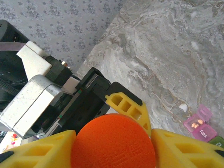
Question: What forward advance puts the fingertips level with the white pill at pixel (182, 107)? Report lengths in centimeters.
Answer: 22.2 cm.

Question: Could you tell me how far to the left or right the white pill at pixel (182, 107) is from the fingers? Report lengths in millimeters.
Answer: 181 mm to the right.

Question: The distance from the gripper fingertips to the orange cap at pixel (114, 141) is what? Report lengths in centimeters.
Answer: 1.6 cm.

